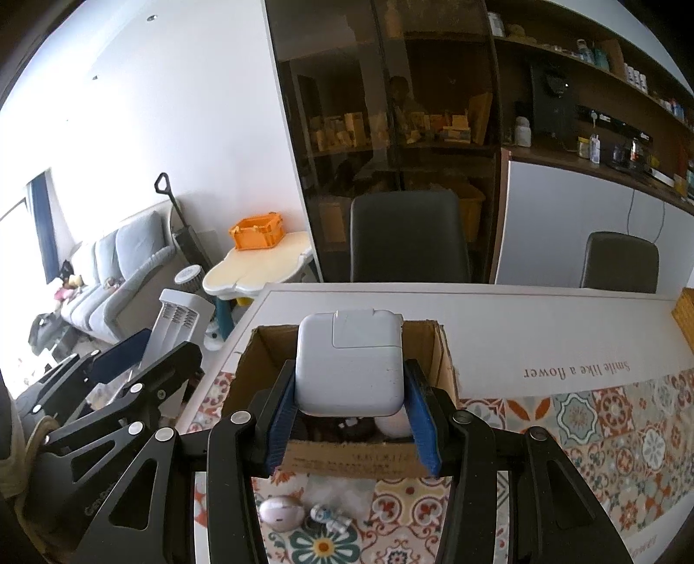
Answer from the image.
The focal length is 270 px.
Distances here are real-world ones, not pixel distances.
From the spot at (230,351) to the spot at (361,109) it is 99.4 cm.
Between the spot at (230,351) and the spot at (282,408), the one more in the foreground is the spot at (282,408).
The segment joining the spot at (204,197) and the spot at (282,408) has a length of 195.5 cm.
